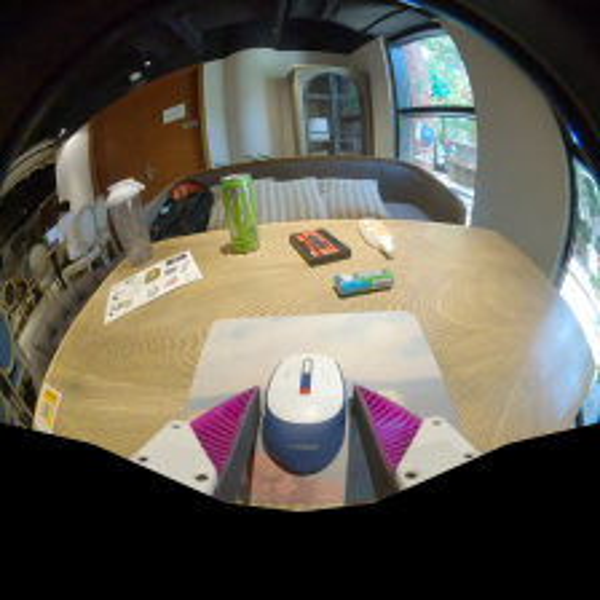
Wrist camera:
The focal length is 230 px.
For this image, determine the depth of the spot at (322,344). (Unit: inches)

10.0 in

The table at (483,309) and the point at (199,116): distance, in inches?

128.6 in

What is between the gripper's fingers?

A computer mouse

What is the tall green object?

It is a drink can standing on the table.

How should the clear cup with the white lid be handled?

Grip it gently around its sides and keep it upright so it doesn't tip or get crushed.

